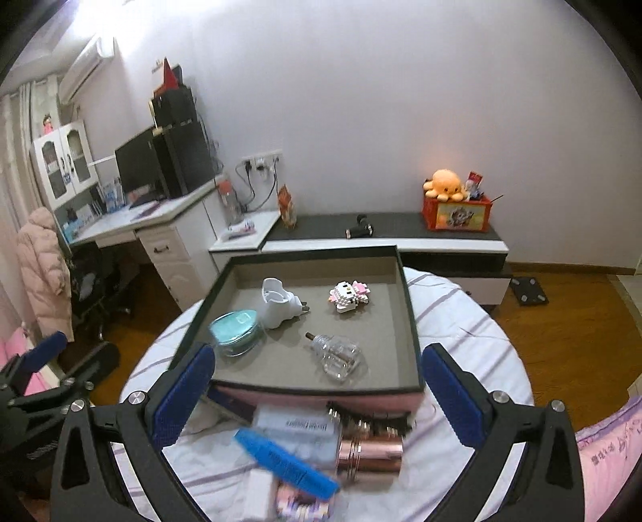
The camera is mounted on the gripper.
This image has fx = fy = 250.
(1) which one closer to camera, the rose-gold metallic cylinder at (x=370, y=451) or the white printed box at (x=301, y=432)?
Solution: the rose-gold metallic cylinder
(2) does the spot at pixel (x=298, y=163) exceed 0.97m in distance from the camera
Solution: yes
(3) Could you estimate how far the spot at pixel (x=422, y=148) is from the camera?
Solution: 1.041m
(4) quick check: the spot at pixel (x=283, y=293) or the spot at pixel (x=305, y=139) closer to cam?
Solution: the spot at pixel (x=283, y=293)
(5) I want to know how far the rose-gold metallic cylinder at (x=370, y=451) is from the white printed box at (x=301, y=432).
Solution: 0.069m
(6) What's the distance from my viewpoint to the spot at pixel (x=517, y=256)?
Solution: 1.232m
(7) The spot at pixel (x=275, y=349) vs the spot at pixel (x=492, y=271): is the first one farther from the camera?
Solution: no
